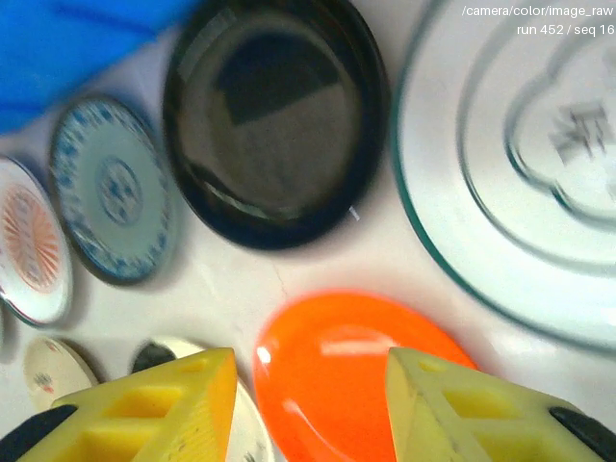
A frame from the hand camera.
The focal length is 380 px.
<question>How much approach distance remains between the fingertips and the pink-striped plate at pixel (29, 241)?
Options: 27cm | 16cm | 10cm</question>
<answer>27cm</answer>
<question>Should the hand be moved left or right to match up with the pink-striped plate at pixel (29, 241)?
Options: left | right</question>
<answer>left</answer>
